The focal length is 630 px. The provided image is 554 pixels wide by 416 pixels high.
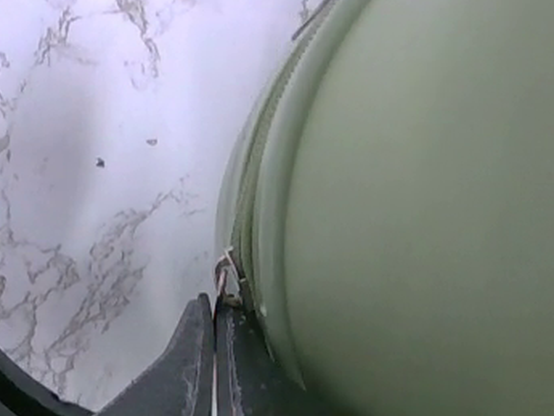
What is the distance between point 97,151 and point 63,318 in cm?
6.9

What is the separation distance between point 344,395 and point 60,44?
194 mm

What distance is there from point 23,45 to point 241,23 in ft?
0.293

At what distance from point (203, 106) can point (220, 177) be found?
0.030 meters

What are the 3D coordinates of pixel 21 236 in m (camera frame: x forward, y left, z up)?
(0.244, 0.103, -0.012)

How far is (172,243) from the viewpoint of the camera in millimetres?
258

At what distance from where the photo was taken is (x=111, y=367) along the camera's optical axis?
25.3 cm

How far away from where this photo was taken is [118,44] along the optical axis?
0.253 metres

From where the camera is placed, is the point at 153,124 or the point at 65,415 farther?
the point at 153,124

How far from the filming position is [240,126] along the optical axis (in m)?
0.264

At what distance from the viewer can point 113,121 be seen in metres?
0.252

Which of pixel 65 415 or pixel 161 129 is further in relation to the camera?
pixel 161 129

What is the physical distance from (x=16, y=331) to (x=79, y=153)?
0.076 m

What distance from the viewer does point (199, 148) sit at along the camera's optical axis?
0.261 m

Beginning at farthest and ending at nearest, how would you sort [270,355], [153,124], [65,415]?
[153,124] → [65,415] → [270,355]

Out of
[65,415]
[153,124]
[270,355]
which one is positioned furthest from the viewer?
[153,124]

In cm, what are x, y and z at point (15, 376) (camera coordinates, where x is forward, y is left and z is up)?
(17.2, 7.5, -4.8)

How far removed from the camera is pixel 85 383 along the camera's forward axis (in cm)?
25.0

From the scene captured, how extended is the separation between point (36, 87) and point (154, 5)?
0.193 ft

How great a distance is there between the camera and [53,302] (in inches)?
9.74

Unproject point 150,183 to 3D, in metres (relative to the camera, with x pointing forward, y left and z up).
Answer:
(0.256, 0.053, 0.010)

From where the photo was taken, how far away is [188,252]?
26.0 centimetres

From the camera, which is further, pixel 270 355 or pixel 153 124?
pixel 153 124
